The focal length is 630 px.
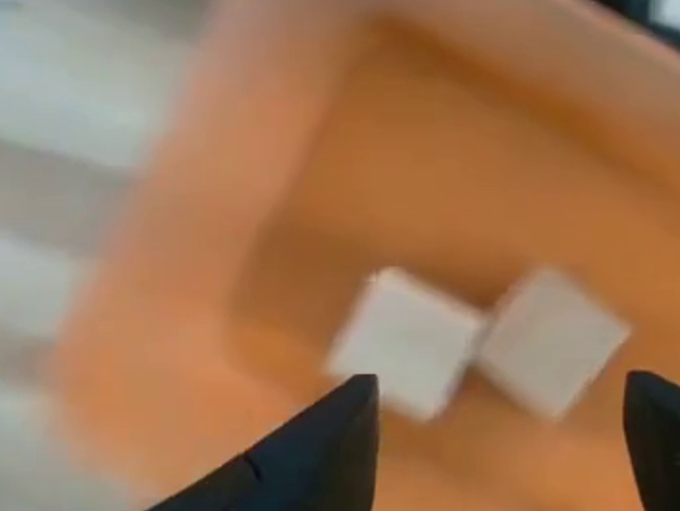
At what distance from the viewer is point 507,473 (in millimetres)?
187

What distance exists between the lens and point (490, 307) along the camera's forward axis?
0.615ft

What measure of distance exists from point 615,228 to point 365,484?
127mm

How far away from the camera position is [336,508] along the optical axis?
78 mm

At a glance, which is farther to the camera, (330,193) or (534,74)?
(330,193)

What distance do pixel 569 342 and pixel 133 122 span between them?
5.67 inches

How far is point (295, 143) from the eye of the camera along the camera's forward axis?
196 millimetres

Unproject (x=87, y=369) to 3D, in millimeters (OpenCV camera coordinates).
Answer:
(-77, 35, 206)

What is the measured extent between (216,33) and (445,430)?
0.457 ft

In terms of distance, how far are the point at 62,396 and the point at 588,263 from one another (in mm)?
168

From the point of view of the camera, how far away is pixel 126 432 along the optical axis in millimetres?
204

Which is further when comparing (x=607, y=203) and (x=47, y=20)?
(x=47, y=20)

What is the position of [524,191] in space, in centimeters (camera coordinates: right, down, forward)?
(5.6, -2.0, 18.5)

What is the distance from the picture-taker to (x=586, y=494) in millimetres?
183

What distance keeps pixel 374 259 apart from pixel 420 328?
0.118 ft

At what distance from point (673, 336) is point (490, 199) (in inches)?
2.82

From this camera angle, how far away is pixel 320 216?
195 millimetres

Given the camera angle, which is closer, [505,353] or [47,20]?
[505,353]

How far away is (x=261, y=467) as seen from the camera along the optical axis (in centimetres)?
7.3

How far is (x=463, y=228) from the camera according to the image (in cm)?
18.8

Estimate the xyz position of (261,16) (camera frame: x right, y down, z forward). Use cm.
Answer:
(-2.2, -7.1, 19.6)
